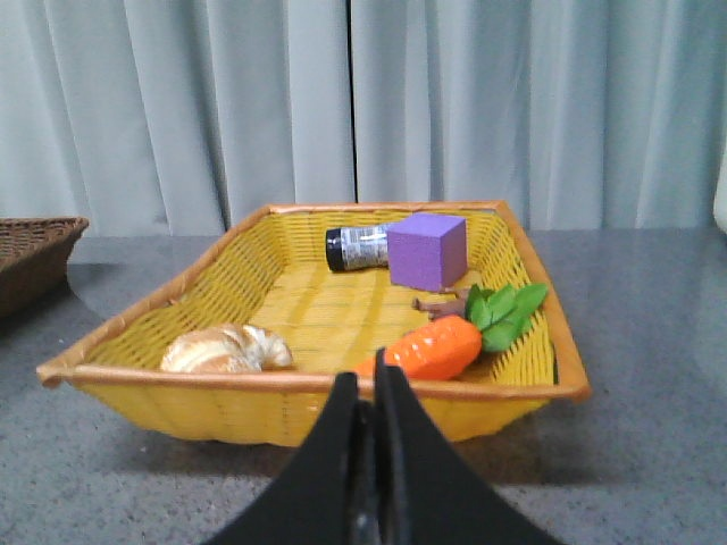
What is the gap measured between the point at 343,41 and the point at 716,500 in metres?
0.619

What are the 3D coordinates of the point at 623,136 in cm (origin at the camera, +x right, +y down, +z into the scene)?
(33.6, -15.6, 71.9)

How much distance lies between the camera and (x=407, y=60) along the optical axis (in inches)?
28.19

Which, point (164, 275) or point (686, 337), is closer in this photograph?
point (686, 337)

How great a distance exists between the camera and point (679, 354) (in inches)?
16.98

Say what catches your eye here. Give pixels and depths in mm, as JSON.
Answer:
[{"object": "yellow basket", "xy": [285, 402], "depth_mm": 291}, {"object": "toy carrot", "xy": [443, 344], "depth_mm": 362}, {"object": "croissant", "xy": [225, 351], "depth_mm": 347}]

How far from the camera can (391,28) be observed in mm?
699

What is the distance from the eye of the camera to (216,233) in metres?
0.828

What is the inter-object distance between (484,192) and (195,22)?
0.448m

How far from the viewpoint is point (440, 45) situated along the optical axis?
0.705 m

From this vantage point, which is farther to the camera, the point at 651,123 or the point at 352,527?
the point at 651,123

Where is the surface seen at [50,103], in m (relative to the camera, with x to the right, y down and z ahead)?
(-0.429, -0.216, 0.783)

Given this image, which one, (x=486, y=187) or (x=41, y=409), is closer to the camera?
(x=41, y=409)

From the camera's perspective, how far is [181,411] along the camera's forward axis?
0.308 m

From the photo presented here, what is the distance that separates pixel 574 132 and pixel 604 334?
332 millimetres

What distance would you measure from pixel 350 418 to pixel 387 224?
52.7 centimetres

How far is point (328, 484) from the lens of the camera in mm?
73

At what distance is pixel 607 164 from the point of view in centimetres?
73.0
